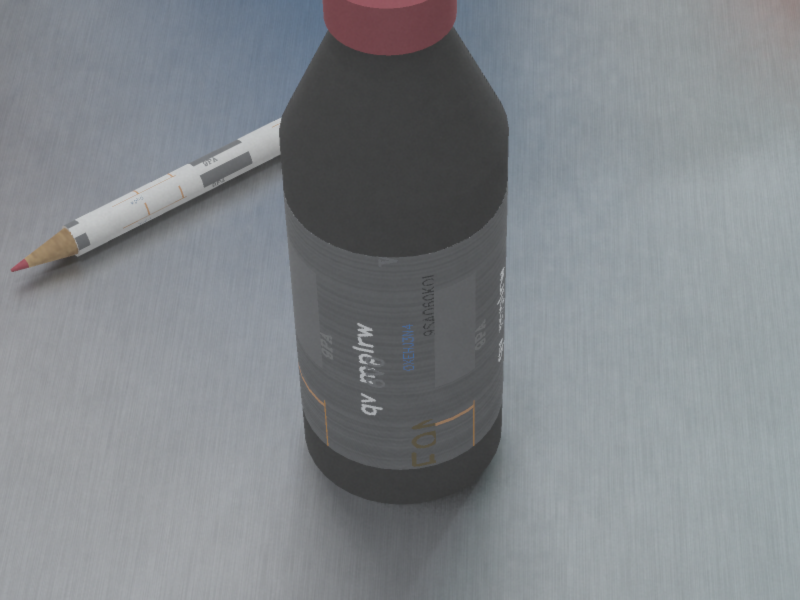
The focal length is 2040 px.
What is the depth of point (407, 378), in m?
0.507
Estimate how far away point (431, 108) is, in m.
0.457
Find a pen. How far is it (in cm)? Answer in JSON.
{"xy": [158, 196], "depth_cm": 61.5}
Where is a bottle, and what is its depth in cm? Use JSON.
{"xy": [397, 251], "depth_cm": 47.4}
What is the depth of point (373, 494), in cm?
54.3
